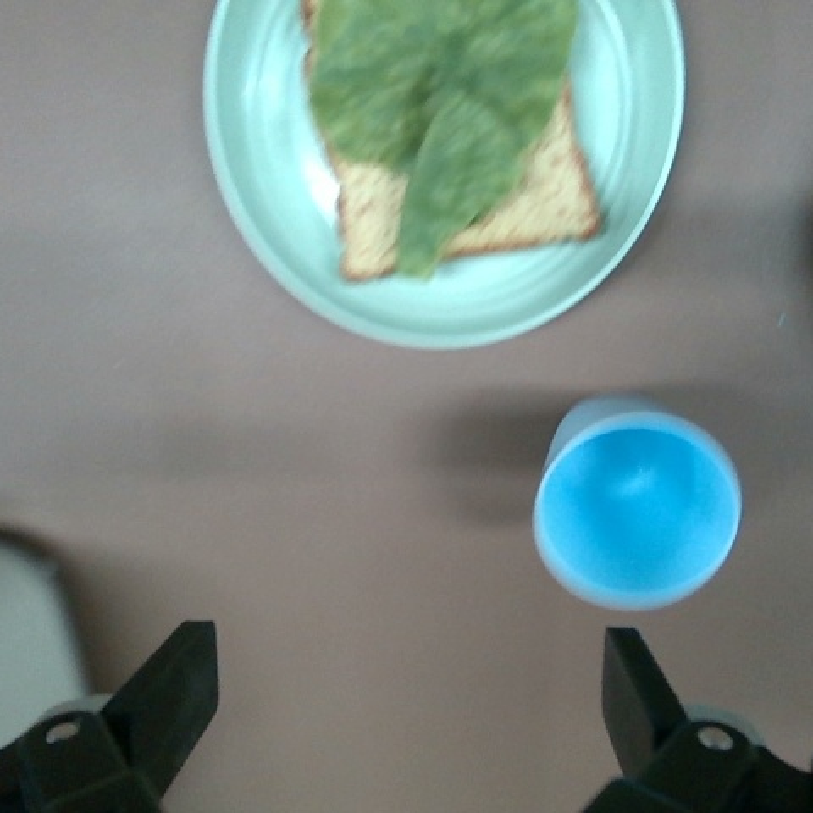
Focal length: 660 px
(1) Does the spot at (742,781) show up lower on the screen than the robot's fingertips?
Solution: Yes
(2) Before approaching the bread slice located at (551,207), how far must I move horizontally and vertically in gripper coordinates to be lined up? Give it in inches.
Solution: Right by 2.0 in, up by 5.5 in
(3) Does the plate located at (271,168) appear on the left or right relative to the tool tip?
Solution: Left
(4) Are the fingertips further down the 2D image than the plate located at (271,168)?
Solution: Yes
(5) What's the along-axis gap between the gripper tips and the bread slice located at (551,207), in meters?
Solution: Around 0.127 m
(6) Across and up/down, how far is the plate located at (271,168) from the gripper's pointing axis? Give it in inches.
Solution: Left by 2.8 in, up by 6.3 in
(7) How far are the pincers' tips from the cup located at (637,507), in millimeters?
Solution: Around 189 mm
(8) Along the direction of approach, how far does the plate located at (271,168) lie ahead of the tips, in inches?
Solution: Around 5.7 in
